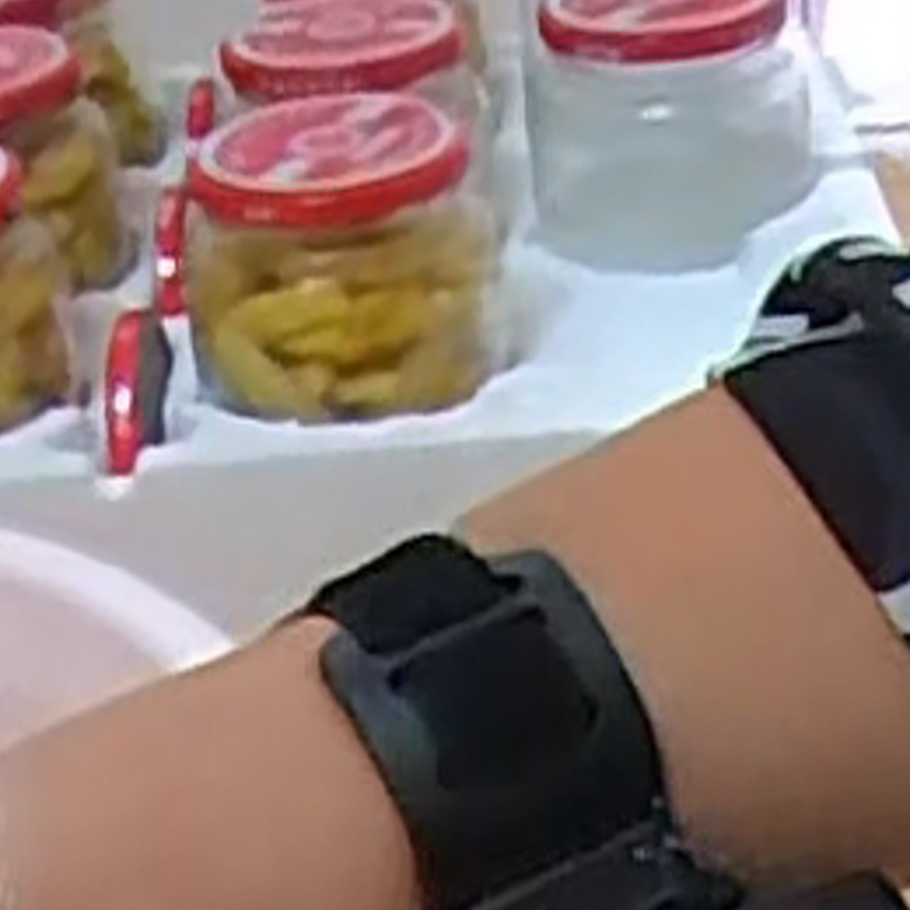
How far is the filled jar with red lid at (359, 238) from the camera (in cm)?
60.2
